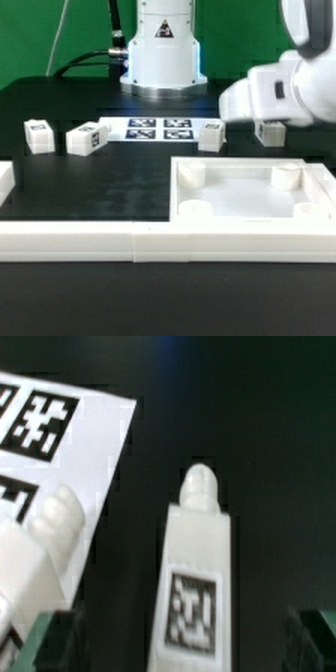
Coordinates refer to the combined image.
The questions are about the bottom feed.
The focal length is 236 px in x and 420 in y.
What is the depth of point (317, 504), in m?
0.159
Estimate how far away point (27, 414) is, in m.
0.206
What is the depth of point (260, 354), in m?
0.239
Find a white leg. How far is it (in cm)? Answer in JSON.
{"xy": [195, 546], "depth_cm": 11.0}
